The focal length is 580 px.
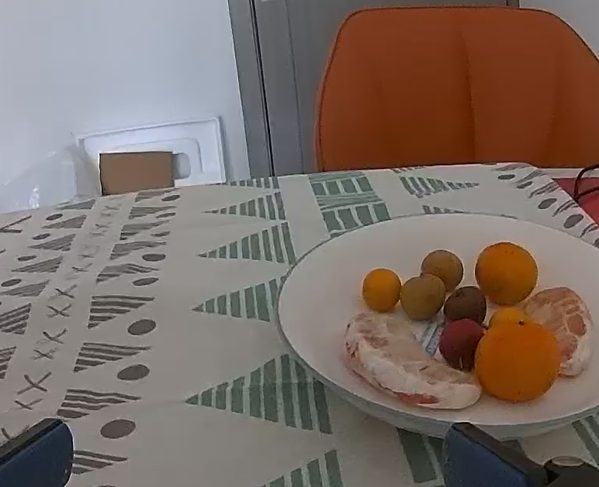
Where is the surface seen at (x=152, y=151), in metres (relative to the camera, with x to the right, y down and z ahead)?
(-0.453, -0.292, 1.755)

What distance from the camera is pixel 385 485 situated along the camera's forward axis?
232 mm

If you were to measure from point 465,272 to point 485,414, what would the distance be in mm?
124

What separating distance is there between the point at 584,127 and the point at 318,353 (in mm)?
668

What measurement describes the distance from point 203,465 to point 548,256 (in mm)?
241

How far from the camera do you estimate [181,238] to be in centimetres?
47.3

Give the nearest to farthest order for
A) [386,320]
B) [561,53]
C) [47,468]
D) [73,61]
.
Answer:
[47,468], [386,320], [561,53], [73,61]

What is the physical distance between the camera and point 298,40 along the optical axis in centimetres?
165.3

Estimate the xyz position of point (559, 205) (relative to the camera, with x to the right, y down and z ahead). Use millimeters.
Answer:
(217, -34, 449)

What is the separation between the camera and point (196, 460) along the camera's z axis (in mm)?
253

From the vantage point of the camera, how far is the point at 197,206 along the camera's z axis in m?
0.539

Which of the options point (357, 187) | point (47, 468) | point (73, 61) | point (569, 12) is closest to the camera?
point (47, 468)

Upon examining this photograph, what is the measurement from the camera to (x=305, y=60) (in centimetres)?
167.9

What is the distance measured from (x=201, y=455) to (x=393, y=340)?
111mm

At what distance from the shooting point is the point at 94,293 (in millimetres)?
394

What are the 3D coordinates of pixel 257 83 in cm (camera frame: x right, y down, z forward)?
(-12.0, -48.2, 170.3)

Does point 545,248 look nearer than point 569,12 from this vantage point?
Yes

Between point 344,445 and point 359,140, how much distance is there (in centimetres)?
55.7

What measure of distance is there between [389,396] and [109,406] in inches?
5.86

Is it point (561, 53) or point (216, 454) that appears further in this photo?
point (561, 53)

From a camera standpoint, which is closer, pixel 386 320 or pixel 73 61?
pixel 386 320

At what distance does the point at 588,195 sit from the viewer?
51.8 cm

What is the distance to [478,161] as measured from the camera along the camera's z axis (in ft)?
2.725
